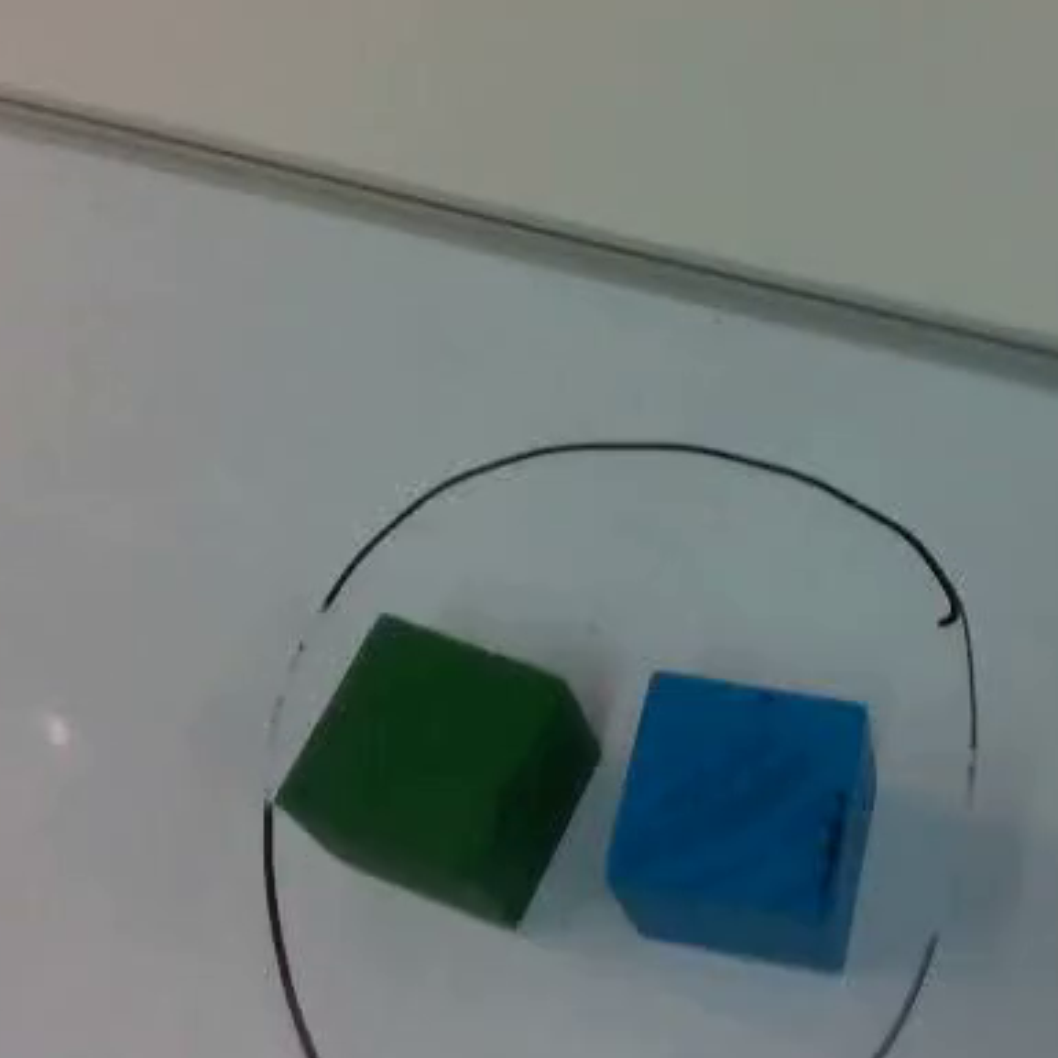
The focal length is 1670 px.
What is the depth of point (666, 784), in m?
0.359
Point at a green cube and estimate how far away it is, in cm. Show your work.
Pixel: (441, 768)
Endpoints: (327, 707), (566, 826)
Span in the image = √((566 − 327)² + (826 − 707)²) = 267 px
Physical span ≈ 6.4 cm
Depth = focal length × physical span ÷ span in the image = 1670 × 6.4 ÷ 267 = 40.0 cm
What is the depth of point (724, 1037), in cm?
38.3
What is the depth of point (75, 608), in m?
0.455
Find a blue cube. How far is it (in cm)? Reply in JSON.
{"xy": [740, 817], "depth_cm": 35.4}
